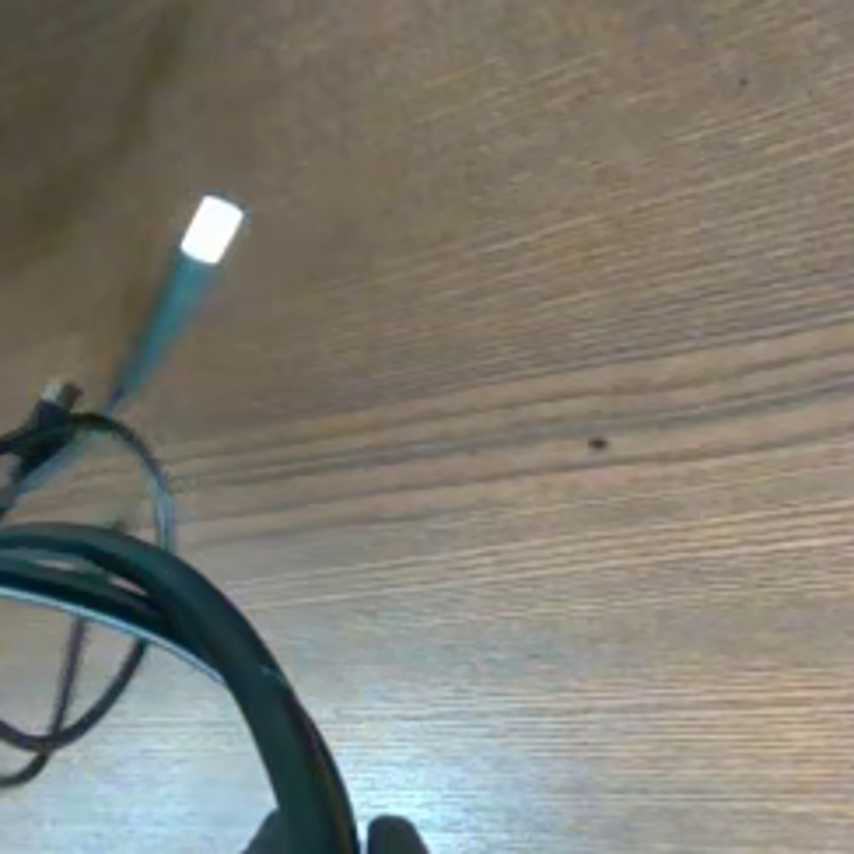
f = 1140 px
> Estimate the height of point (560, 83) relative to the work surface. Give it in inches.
Point (560, 83) is 0.0 inches above the work surface.
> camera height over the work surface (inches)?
The camera is 11.6 inches above the work surface.
